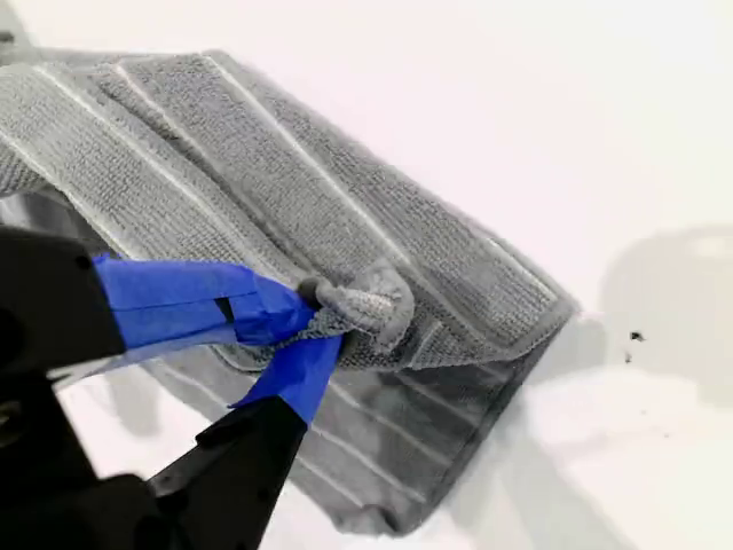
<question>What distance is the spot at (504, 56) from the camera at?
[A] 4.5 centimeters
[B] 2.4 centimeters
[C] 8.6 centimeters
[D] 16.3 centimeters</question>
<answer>[D] 16.3 centimeters</answer>
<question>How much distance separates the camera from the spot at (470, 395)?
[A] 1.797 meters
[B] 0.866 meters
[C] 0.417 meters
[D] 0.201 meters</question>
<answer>[D] 0.201 meters</answer>
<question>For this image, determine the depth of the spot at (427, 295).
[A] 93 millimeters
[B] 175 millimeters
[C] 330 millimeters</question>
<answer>[B] 175 millimeters</answer>
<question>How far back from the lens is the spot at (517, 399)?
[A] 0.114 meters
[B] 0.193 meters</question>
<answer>[B] 0.193 meters</answer>
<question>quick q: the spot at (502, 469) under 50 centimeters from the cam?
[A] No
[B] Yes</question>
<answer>[B] Yes</answer>
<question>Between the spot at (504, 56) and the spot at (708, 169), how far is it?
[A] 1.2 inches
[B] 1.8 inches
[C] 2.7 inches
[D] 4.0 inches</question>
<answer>[C] 2.7 inches</answer>
